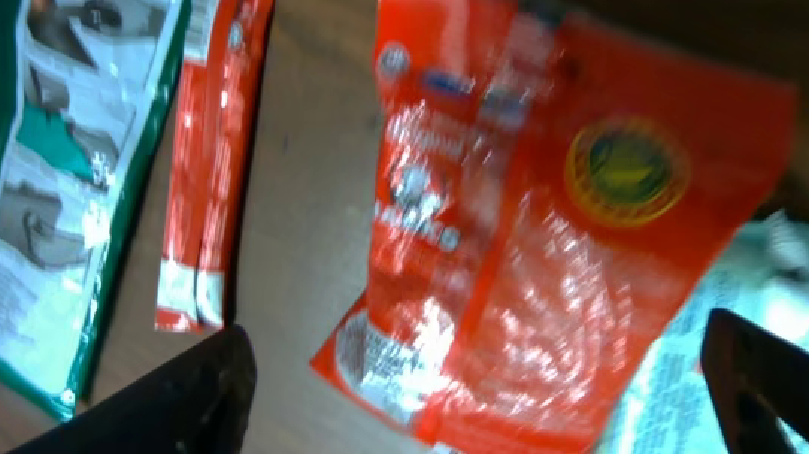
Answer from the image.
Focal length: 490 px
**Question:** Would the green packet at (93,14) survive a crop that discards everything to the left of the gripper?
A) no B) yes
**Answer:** A) no

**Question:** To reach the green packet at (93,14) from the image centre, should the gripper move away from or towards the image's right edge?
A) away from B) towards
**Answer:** A) away from

